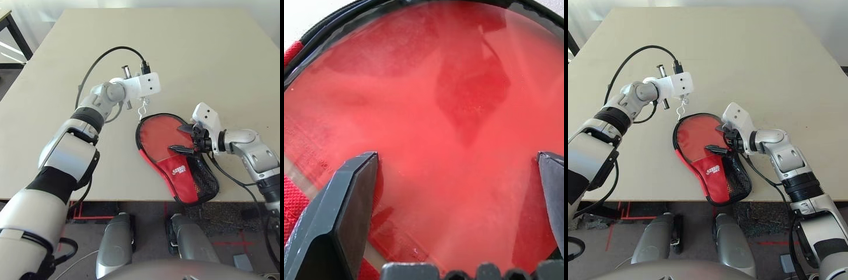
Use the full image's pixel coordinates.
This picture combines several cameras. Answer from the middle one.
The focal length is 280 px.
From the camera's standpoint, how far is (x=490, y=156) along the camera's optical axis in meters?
0.127

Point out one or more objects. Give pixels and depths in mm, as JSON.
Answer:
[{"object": "ping-pong paddle", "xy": [446, 118], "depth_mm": 134}]

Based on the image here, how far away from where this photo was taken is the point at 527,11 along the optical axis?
16.1 cm

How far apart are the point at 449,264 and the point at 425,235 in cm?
1.5

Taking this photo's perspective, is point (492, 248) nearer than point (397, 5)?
Yes

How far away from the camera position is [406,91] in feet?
0.464

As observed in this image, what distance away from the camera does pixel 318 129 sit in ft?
0.437

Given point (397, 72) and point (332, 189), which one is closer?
point (332, 189)

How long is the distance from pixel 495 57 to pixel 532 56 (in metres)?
0.021

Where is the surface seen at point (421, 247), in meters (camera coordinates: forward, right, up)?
(0.111, -0.001, -0.044)

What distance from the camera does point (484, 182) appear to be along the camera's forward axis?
0.122m

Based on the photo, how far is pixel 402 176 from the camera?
0.123 m

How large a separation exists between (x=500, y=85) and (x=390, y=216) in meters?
0.085

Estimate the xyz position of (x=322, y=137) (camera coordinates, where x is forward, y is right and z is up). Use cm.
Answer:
(13.2, -4.8, 0.1)

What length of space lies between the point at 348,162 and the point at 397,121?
37 mm

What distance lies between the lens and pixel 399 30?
15.6 centimetres

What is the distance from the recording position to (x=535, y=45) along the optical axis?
15.2cm

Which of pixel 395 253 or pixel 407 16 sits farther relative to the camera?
pixel 407 16
